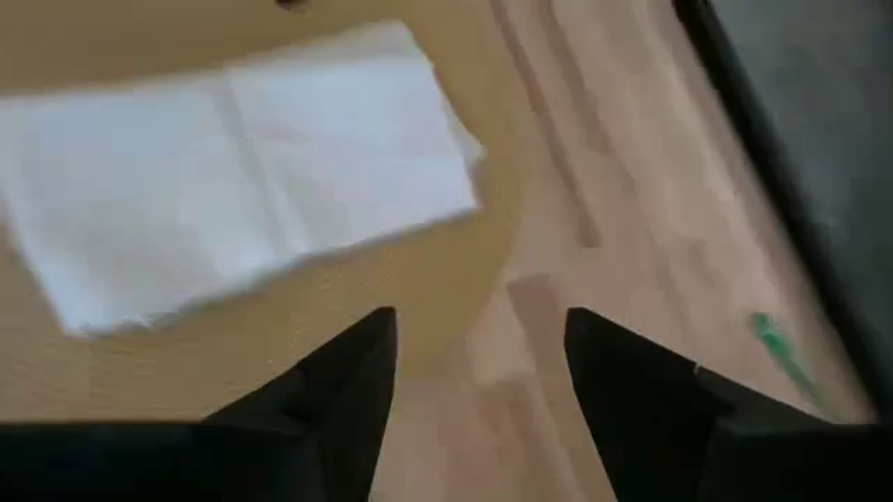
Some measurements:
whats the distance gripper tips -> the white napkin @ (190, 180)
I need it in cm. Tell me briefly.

About 20.9 cm.

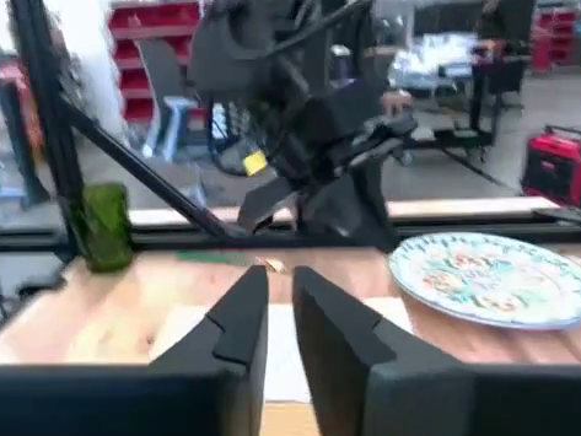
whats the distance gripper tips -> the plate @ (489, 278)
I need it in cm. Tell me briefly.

About 44.9 cm.

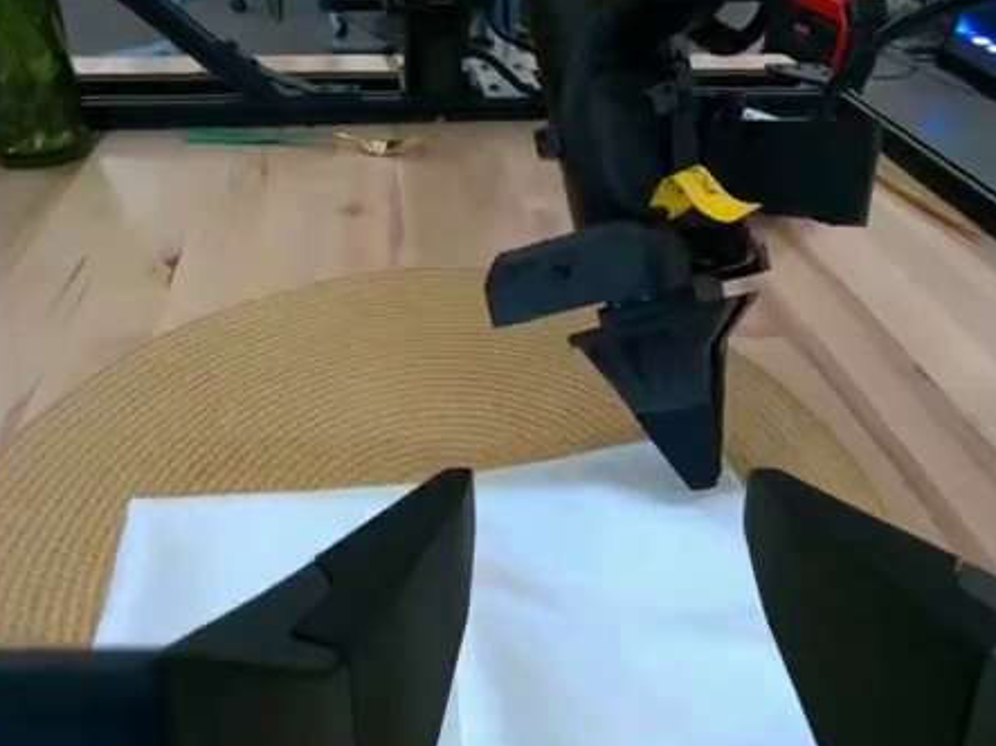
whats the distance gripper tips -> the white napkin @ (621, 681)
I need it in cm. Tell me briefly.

About 15.3 cm.

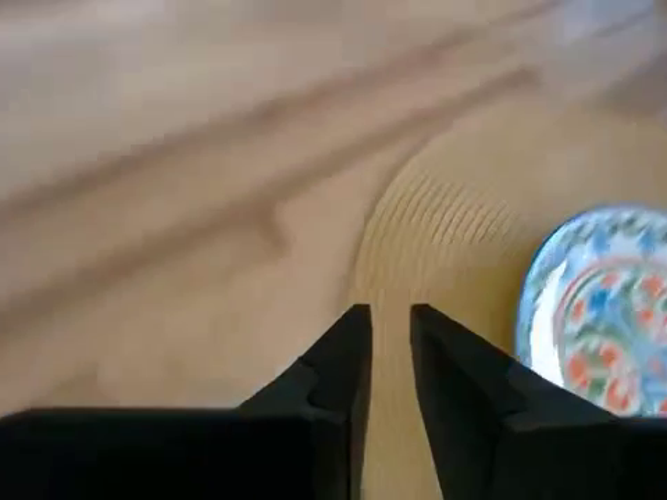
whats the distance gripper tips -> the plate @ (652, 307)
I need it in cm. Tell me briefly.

About 23.6 cm.

